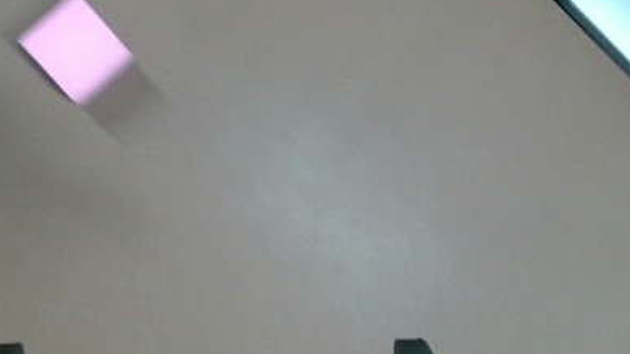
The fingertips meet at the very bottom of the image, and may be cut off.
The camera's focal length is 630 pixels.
What's the planar correction from the current tool axis to the pale purple block at pixel column 81, row 54? No need to be exact. Use a full sentence.
Answer:
To aim the arm at the pale purple block at pixel column 81, row 54, jog it 12 centimeters to the left and 7 centimeters up.
In this picture, how far from the camera is the pale purple block at pixel column 81, row 54? No need to be exact. Use a full sentence.
Answer:
Looking through the camera, the pale purple block at pixel column 81, row 54 is about 50 centimeters away.
